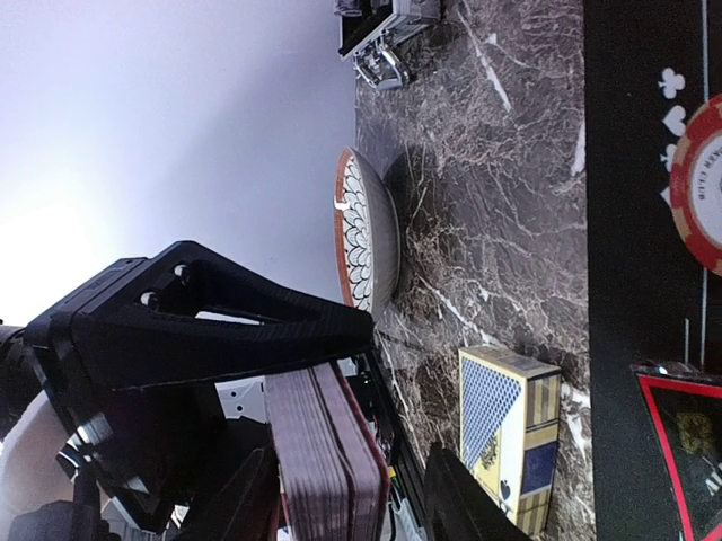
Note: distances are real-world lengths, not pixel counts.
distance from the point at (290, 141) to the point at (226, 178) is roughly 4 inches
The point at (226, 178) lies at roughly 21 inches from the camera.
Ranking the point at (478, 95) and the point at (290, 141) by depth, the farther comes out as the point at (290, 141).
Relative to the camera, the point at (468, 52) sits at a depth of 7 inches.
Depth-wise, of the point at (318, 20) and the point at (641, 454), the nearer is the point at (641, 454).
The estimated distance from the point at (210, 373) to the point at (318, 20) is 21 inches.
